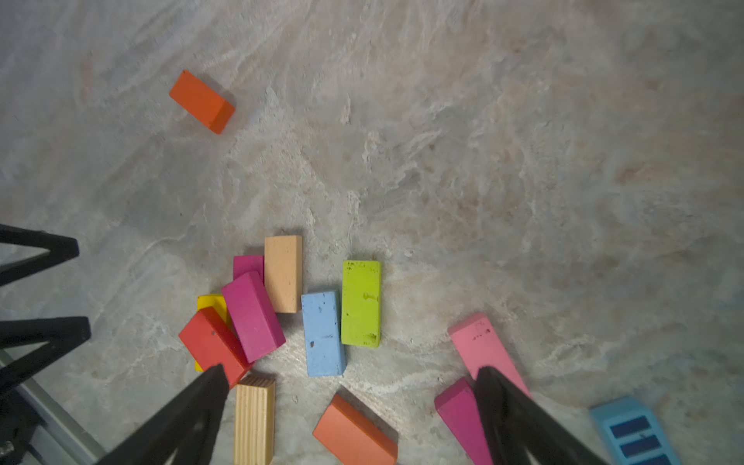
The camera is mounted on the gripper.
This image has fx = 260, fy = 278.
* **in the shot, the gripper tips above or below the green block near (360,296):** Below.
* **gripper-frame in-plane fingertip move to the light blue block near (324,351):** 0.03 meters to the left; 0.08 meters down.
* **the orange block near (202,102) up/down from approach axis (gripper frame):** 0.08 meters up.
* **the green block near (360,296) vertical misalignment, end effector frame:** 0.05 meters down.
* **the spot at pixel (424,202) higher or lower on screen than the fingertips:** Higher.
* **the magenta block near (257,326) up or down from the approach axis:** Down.
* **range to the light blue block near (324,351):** 0.21 meters.
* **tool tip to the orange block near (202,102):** 0.27 meters.
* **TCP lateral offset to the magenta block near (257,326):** 0.08 meters to the left.
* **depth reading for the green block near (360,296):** 0.21 meters.
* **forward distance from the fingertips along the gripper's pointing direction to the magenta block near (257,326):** 0.09 meters.
